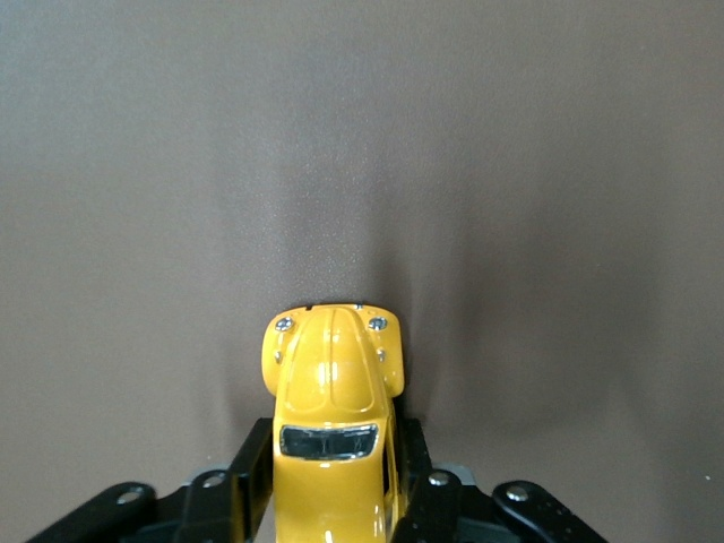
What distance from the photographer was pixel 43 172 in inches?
6.19

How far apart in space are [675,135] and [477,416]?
0.114 meters

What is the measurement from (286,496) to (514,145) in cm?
13.1

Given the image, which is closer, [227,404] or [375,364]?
[375,364]

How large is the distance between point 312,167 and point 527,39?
0.082 metres

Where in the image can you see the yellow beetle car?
[333, 424]

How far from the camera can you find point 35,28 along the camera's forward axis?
15.2 centimetres

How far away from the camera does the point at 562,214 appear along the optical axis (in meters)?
0.146

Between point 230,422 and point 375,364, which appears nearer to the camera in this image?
point 375,364

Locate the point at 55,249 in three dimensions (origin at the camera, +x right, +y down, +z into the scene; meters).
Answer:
(-0.114, -0.010, 0.160)

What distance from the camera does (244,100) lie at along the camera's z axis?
0.150 m

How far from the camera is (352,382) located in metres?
0.132

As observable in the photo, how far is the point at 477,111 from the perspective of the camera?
145 millimetres

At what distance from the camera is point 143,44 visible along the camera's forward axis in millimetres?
150

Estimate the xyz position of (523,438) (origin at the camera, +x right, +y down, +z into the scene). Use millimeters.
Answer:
(56, 57, 155)

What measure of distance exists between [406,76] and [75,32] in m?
0.116

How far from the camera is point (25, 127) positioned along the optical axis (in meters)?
0.156
